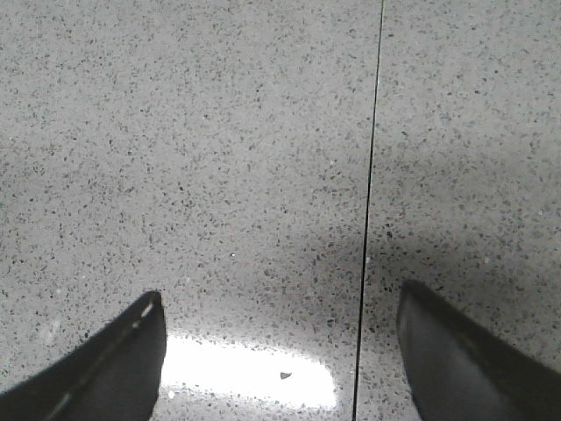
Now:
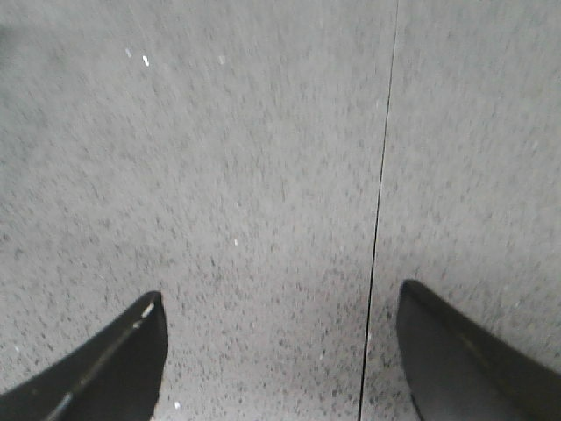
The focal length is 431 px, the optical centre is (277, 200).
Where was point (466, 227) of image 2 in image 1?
[479, 126]
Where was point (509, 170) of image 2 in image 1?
[531, 53]
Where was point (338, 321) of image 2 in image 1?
[331, 245]
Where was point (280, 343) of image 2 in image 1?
[266, 272]
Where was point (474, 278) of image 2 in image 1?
[488, 185]
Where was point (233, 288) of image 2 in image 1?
[207, 215]
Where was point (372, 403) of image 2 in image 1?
[372, 331]
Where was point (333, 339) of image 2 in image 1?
[326, 265]
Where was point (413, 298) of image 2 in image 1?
on the gripper
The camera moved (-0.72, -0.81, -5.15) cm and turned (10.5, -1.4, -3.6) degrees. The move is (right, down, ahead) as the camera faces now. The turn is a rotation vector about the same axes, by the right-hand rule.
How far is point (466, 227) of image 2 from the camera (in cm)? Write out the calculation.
In image 1: (479, 126)
Lens distortion: small
Corrected for the turn = (479, 126) rotated by (-10.5, 1.4, 3.6) degrees = (491, 218)
Disparity in x = 491 - 466 = 25 px
Pixels from centre = 491 - 277 = 214 px
Depth = (focal length · move right - pixels from centre · move ahead) / disparity = (431 · (-0.72) - 214 · (-5.15)) / 25 = (-310.32 - (-1102.1)) / 25 = 791.78 / 25 = 31.7 cm
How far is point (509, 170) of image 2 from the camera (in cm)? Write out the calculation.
In image 1: (531, 53)
Lens distortion: small
Corrected for the turn = (531, 53) rotated by (-10.5, 1.4, 3.6) degrees = (541, 151)
Disparity in x = 541 - 509 = 32 px
Pixels from centre = 541 - 277 = 264 px
Depth = (focal length · move right - pixels from centre · move ahead) / disparity = (431 · (-0.72) - 264 · (-5.15)) / 32 = (-310.32 - (-1359.6)) / 32 = 1049.28 / 32 = 32.8 cm
